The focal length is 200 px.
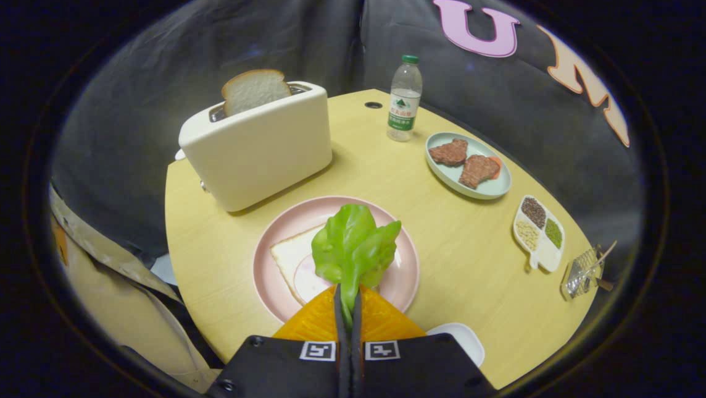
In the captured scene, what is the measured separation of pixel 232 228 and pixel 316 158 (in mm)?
193

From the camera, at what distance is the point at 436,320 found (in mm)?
201

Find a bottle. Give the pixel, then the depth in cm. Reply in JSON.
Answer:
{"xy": [404, 97], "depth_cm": 33.4}

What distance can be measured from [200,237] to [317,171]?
24.8 centimetres

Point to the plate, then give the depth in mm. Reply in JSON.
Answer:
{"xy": [274, 237], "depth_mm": 253}

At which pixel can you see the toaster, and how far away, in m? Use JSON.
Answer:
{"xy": [260, 147], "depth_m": 0.240}

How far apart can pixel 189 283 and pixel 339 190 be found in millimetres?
318

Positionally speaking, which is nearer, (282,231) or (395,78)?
(282,231)

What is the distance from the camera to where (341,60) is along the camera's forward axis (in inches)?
24.81

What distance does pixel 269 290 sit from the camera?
0.21m

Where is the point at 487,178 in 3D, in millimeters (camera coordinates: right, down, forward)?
(281, -52, 356)

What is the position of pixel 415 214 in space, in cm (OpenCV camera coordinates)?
(9.9, 2.8, 31.2)

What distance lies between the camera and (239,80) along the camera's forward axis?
199 millimetres

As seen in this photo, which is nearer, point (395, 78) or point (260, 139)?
point (260, 139)

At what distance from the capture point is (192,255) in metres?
0.24

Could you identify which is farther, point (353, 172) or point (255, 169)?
point (353, 172)

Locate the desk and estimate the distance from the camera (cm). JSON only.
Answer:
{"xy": [456, 249], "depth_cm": 27.1}

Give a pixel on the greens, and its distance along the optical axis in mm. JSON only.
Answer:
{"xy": [353, 244], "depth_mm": 146}

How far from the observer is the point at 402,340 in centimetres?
6.2

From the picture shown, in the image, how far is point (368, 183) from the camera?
1.157 feet

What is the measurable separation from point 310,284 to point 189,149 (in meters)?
0.23

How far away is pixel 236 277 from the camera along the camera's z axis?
23.1 cm
